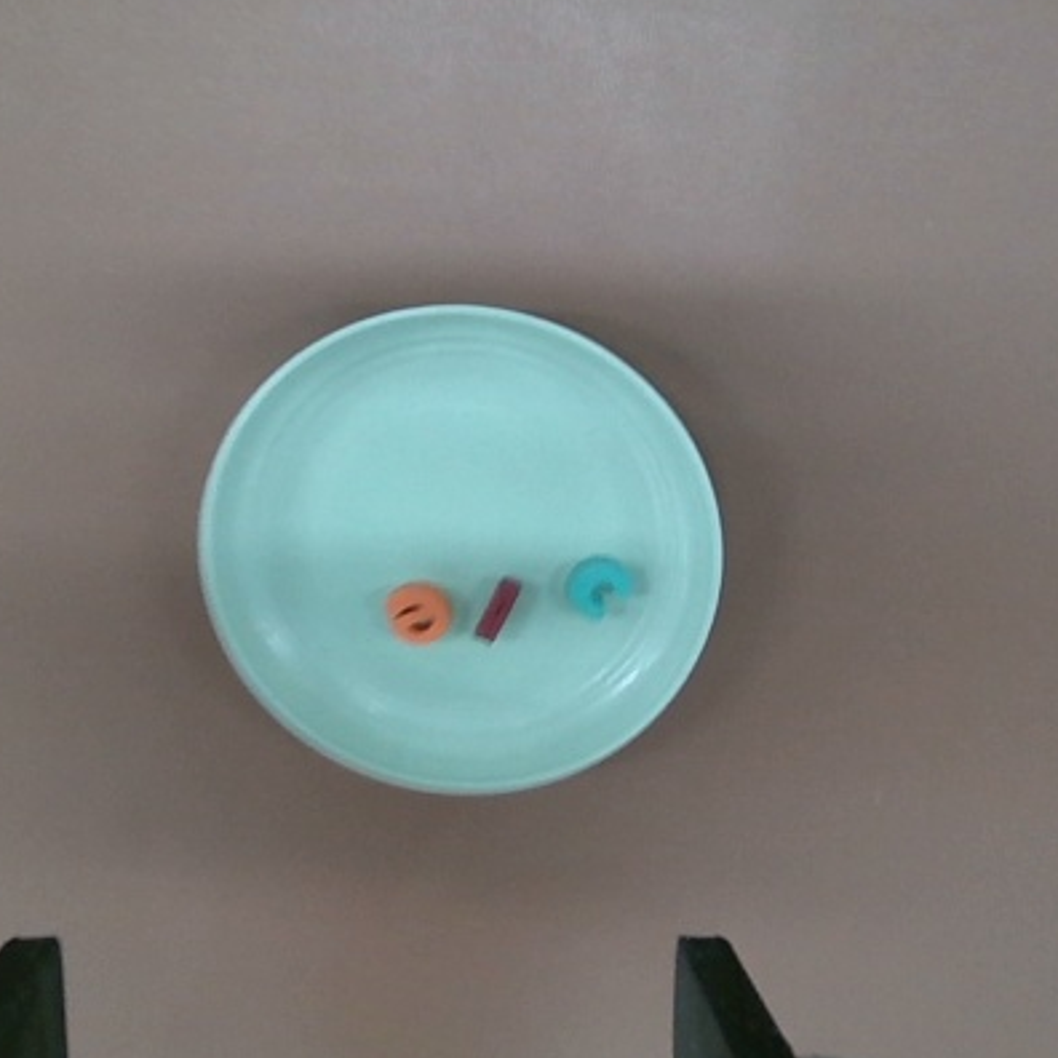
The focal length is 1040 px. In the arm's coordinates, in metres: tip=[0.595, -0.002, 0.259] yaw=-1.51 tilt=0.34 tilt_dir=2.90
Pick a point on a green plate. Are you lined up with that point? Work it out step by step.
Green plate: pixel (450, 447)
Spot straight below the gripper: (479, 459)
Error right in the picture: about -0.011 m
Error up in the picture: about 0.005 m
Picture right, in the arm's axes = (cos(yaw), sin(yaw)) = (cos(-1.51), sin(-1.51)) = (0.061, -0.998)
Picture up, in the arm's axes = (-sin(yaw), cos(yaw)) = (0.998, 0.061)
Move = error right * picture right + error up * picture up = -0.011 * (0.061, -0.998) + 0.005 * (0.998, 0.061) = (0.004, 0.011) m
Goal = tip + move = (0.595, -0.002) + (0.004, 0.011) = (0.599, 0.009) m
Length of the move = sqrt(0.004^2 + 0.011^2) = 0.012 m
Lined up (within 0.02 m)? 0.012 < 0.02, so yes
